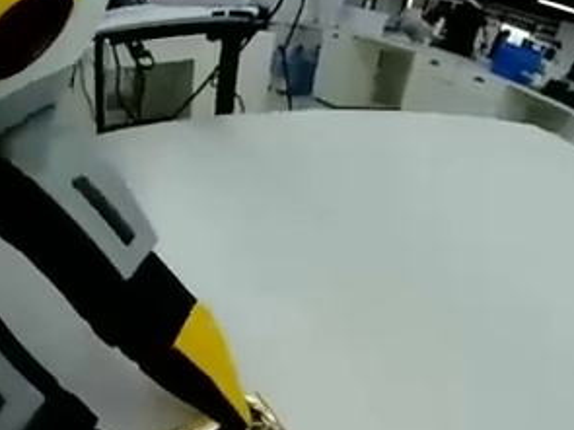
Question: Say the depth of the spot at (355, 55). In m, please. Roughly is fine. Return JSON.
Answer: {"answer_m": 3.35}

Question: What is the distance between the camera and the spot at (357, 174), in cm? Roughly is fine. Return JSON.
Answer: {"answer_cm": 38}

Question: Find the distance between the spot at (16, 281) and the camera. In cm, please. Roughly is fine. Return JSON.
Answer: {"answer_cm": 21}

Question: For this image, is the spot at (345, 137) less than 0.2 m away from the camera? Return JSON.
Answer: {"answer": false}

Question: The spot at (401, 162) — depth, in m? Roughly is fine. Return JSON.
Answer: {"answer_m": 0.42}

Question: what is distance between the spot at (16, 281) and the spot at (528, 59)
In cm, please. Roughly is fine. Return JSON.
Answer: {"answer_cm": 274}

